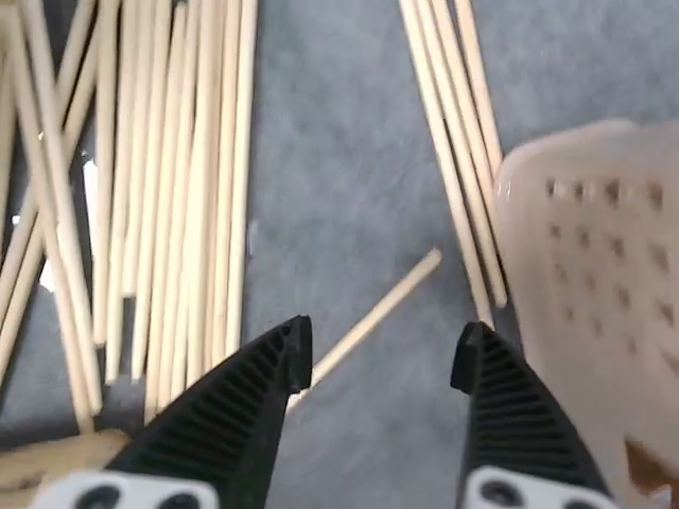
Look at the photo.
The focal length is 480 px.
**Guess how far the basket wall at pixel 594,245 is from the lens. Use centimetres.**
14.4 centimetres

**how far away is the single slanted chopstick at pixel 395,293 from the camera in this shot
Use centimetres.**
21.4 centimetres

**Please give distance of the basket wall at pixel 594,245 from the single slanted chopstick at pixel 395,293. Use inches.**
3.5 inches

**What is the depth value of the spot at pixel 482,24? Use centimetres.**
20.1 centimetres

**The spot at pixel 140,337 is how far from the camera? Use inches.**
8.0 inches

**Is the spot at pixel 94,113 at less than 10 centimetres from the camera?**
no

